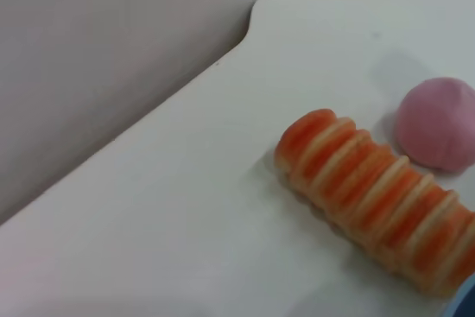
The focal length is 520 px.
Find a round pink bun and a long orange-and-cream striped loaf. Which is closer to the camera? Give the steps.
Round pink bun: pixel (445, 123), depth ≈ 33.7 cm
Long orange-and-cream striped loaf: pixel (383, 200), depth ≈ 30.2 cm
Comparison: 30.2 < 33.7
Closer: long orange-and-cream striped loaf
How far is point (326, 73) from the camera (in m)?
0.409
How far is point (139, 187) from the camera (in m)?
0.333
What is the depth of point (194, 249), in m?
0.313
